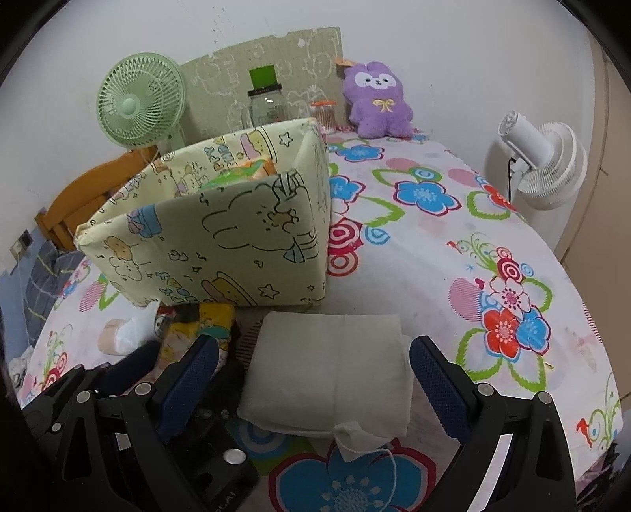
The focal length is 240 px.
What's the camera's distance to the box at pixel 221,236? Answer in millimetres. A rough figure will do. Return JSON.
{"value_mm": 124}
How much is the distance from the white soft pack at pixel 327,366 to the purple plush at pixel 377,101? Answer in millimetres. A rough figure will do. Return JSON.
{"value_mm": 490}
distance camera the white soft pack at pixel 327,366
Answer in millimetres. A rough figure will do. Return JSON.
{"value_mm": 113}
Please report the distance between the lens and the purple plush at pixel 377,101. Answer in millimetres. A rough figure will do. Return JSON.
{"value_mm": 389}
Say the depth of the spot at pixel 407,359. Answer in millimetres. A rough figure will do. Return JSON.
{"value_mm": 109}
Could you work out the distance between the box at pixel 221,236 and the green fan at pixel 138,106? Answer in millimetres. A rough figure will do. Return JSON.
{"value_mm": 425}
